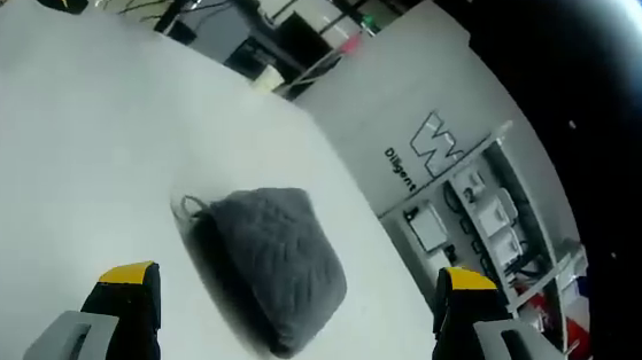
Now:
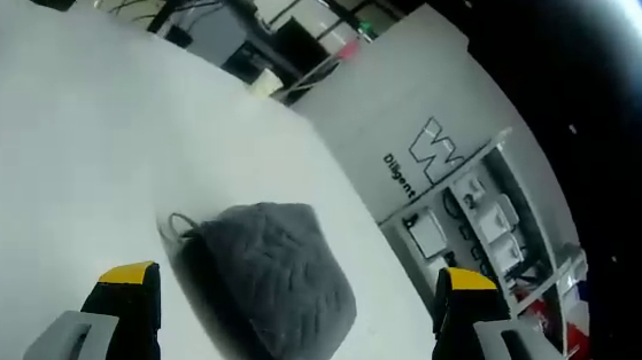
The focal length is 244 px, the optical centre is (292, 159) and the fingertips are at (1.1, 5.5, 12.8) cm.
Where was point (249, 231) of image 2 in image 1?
[249, 211]
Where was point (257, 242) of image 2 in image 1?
[257, 220]
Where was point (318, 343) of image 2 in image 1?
[311, 310]
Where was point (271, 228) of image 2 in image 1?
[270, 210]
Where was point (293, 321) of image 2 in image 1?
[287, 288]
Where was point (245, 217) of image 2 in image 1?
[246, 199]
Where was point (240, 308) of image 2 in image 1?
[242, 277]
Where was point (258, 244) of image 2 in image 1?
[258, 222]
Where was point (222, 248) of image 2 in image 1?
[226, 225]
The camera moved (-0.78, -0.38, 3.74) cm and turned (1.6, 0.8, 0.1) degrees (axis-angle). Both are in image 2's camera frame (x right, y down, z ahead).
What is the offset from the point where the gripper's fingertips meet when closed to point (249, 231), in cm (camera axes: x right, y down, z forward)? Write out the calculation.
Match in image 1: (249, 211)
Lens distortion: too large to triangulate
Depth by eye ≈ 19.6 cm
Right of the camera ≈ -3.6 cm
Down from the camera ≈ 6.1 cm
From the fingertips = (right, down, depth) - fingertips = (-3.6, 6.1, 19.6) - (1.1, 5.5, 12.8) = (-4.7, 0.6, 6.8) cm
Between the fingers? no
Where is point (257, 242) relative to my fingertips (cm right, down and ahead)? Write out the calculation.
Match in image 1: (257, 220)
Lens distortion: too large to triangulate
Depth by eye ≈ 19.4 cm
Right of the camera ≈ -2.9 cm
Down from the camera ≈ 7.0 cm
From the fingertips = (right, down, depth) - fingertips = (-2.9, 7.0, 19.4) - (1.1, 5.5, 12.8) = (-4.0, 1.5, 6.6) cm
Between the fingers? no
